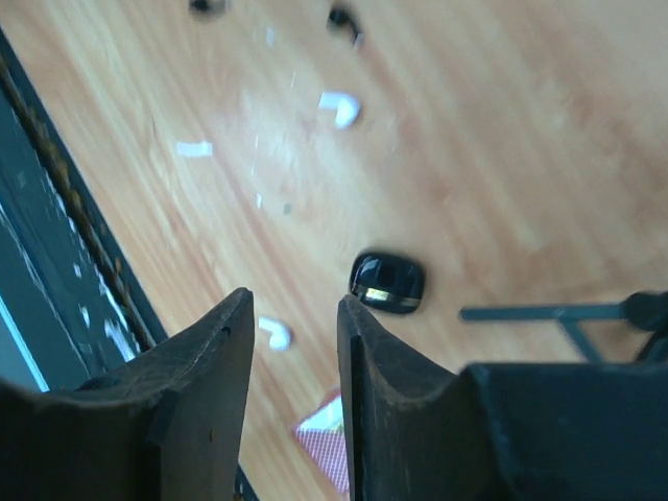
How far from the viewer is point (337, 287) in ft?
1.145

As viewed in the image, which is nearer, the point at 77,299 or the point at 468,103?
the point at 468,103

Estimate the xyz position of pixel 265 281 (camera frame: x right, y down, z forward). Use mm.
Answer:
(-56, 25, 363)

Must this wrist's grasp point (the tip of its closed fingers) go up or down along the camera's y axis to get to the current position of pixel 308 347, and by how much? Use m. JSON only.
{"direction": "down", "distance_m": 0.060}

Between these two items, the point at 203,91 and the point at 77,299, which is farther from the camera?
the point at 77,299

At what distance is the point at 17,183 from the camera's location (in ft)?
1.357

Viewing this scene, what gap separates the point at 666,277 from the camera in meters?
0.296

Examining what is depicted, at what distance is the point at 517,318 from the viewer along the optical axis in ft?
0.998

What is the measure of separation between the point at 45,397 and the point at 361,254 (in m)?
0.307

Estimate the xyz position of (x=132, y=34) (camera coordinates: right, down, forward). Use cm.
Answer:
(-17.2, -18.4, 37.0)

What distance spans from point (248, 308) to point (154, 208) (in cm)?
27.5

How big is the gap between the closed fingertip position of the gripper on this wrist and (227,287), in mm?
237

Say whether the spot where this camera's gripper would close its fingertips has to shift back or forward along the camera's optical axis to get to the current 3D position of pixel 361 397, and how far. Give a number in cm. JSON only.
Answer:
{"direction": "back", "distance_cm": 6.6}

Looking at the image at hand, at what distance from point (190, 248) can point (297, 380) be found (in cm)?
14.3

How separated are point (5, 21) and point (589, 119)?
502mm

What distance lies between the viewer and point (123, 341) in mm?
405

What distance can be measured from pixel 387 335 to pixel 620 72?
0.933 feet

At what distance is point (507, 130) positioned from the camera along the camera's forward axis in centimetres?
30.9

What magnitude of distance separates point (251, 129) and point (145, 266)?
154 mm

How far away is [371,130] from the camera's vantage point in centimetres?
33.1

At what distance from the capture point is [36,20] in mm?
392

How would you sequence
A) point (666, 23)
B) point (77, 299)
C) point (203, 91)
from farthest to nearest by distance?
point (77, 299)
point (203, 91)
point (666, 23)

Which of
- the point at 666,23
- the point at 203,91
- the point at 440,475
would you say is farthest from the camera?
the point at 203,91

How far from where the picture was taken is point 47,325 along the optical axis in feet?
1.371

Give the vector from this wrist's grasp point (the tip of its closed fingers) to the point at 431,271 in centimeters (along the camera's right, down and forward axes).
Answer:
(8.4, -0.2, 18.2)

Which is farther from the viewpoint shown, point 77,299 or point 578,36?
point 77,299

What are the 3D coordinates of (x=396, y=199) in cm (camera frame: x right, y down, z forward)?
(4.5, -3.7, 33.2)
